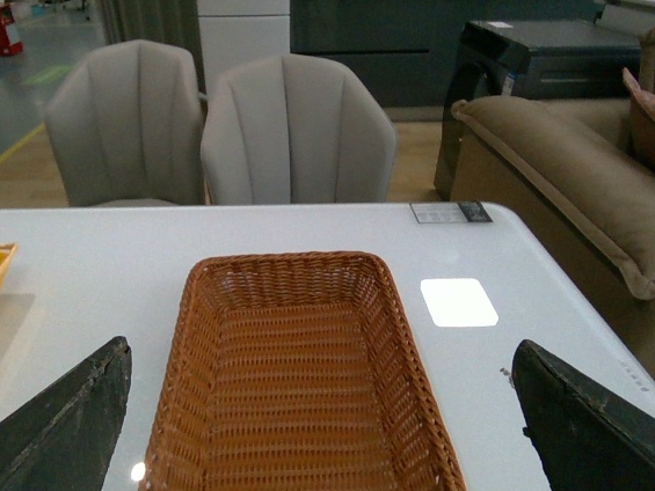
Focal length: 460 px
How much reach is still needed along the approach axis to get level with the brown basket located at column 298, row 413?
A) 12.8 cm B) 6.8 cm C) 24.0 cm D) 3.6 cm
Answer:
C) 24.0 cm
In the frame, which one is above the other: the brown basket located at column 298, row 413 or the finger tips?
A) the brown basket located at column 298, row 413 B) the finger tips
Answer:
B) the finger tips
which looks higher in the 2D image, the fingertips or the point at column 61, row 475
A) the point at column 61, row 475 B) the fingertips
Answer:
B) the fingertips
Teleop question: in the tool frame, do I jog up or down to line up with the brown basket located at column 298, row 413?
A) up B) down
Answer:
B) down
